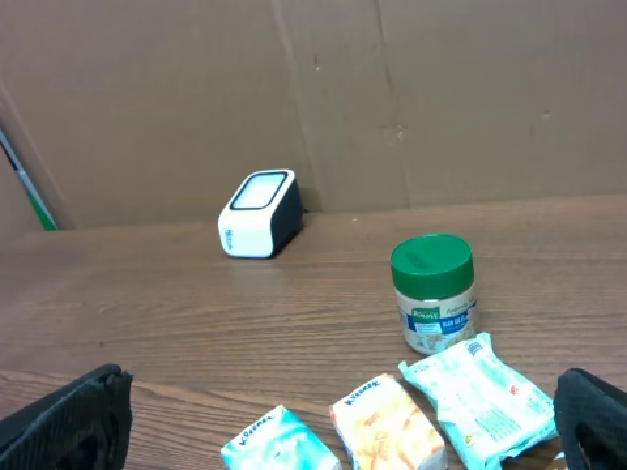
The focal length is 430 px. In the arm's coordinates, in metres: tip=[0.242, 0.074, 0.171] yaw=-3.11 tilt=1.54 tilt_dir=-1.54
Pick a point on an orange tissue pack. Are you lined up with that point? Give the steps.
Orange tissue pack: pixel (388, 424)
Spot straight below the gripper: below the image
Error right in the image ≈ -0.009 m
Error up in the image ≈ 0.118 m
Image right, in the arm's axes = (cos(yaw), sin(yaw)) = (cos(-3.11), sin(-3.11)) = (-1.000, -0.032)
Image up, in the arm's axes = (-sin(yaw), cos(yaw)) = (0.032, -1.000)
Move = error right · image right + error up · image up = -0.009 · (-1.000, -0.032) + 0.118 · (0.032, -1.000) = (0.013, -0.118) m
Target = tip + move = (0.242, 0.074) + (0.013, -0.118) = (0.255, -0.044) m
Distance to move = √(0.013² + (-0.118)²) = 0.119 m
Lined up (within 0.02 m)? 0.119 ≥ 0.02, so no
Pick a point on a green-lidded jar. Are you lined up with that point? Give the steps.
Green-lidded jar: pixel (435, 293)
Spot straight below the gripper: below the image
Error right in the image ≈ 0.038 m
Error up in the image ≈ 0.197 m
Image right, in the arm's axes = (cos(yaw), sin(yaw)) = (cos(-3.11), sin(-3.11)) = (-1.000, -0.032)
Image up, in the arm's axes = (-sin(yaw), cos(yaw)) = (0.032, -1.000)
Move = error right · image right + error up · image up = 0.038 · (-1.000, -0.032) + 0.197 · (0.032, -1.000) = (-0.032, -0.198) m
Target = tip + move = (0.242, 0.074) + (-0.032, -0.198) = (0.210, -0.124) m
Distance to move = √((-0.032)² + (-0.198)²) = 0.201 m
Lined up (within 0.02 m)? 0.201 ≥ 0.02, so no
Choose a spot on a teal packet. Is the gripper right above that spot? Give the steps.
Teal packet: pixel (478, 400)
Spot straight below the gripper: below the image
Error right in the image ≈ 0.050 m
Error up in the image ≈ 0.127 m
Image right, in the arm's axes = (cos(yaw), sin(yaw)) = (cos(-3.11), sin(-3.11)) = (-1.000, -0.032)
Image up, in the arm's axes = (-sin(yaw), cos(yaw)) = (0.032, -1.000)
Move = error right · image right + error up · image up = 0.050 · (-1.000, -0.032) + 0.127 · (0.032, -1.000) = (-0.046, -0.129) m
Target = tip + move = (0.242, 0.074) + (-0.046, -0.129) = (0.196, -0.055) m
Distance to move = √((-0.046)² + (-0.129)²) = 0.137 m
Lined up (within 0.02 m)? 0.137 ≥ 0.02, so no
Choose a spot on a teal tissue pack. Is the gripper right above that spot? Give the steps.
Teal tissue pack: pixel (282, 448)
Spot straight below the gripper: below the image
Error right in the image ≈ -0.077 m
Error up in the image ≈ 0.108 m
Image right, in the arm's axes = (cos(yaw), sin(yaw)) = (cos(-3.11), sin(-3.11)) = (-1.000, -0.032)
Image up, in the arm's axes = (-sin(yaw), cos(yaw)) = (0.032, -1.000)
Move = error right · image right + error up · image up = -0.077 · (-1.000, -0.032) + 0.108 · (0.032, -1.000) = (0.080, -0.106) m
Target = tip + move = (0.242, 0.074) + (0.080, -0.106) = (0.322, -0.032) m
Distance to move = √(0.080² + (-0.106)²) = 0.133 m
Lined up (within 0.02 m)? 0.133 ≥ 0.02, so no
